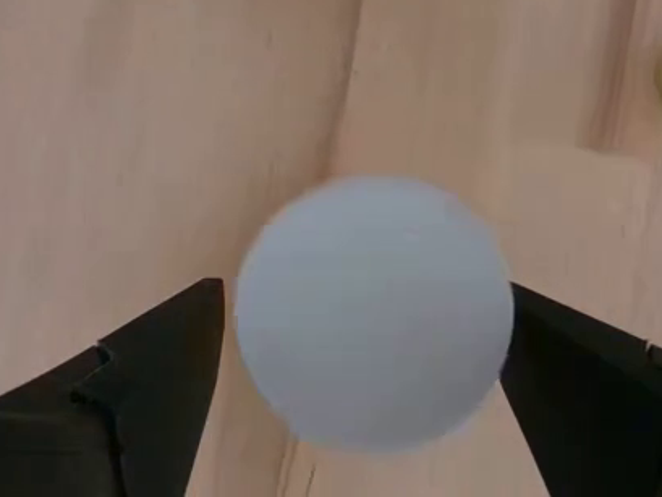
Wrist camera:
the white round cap aperture needed (metres) ... 0.045
lens-to-white round cap distance (metres) ... 0.087
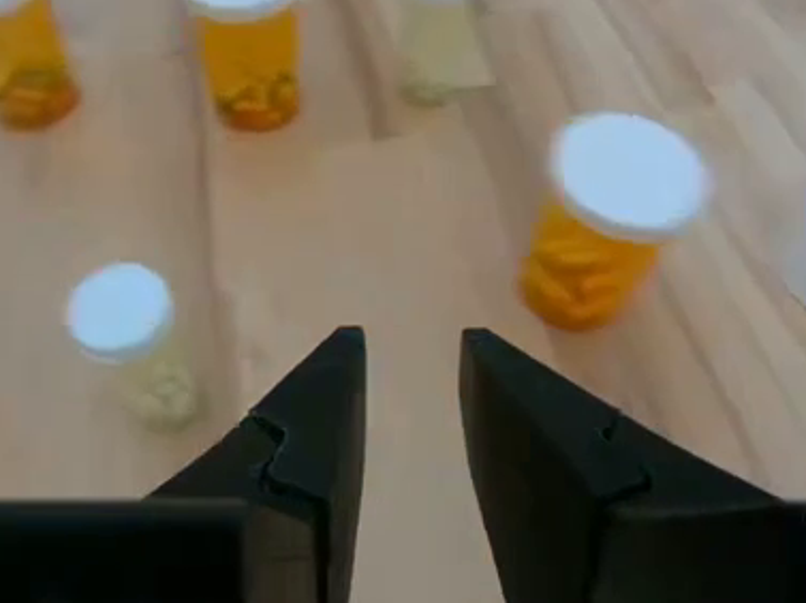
the white cap located at (631, 176) aperture needed (metres) ... 0.044
lens-to-white cap located at (631, 176) distance (metres) ... 0.201
